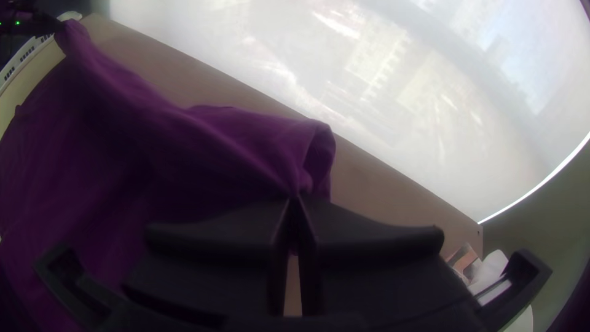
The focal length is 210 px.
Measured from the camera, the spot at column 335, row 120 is 54.1 cm away.
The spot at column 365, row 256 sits 3.6 cm from the camera.
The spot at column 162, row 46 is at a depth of 30.5 cm.
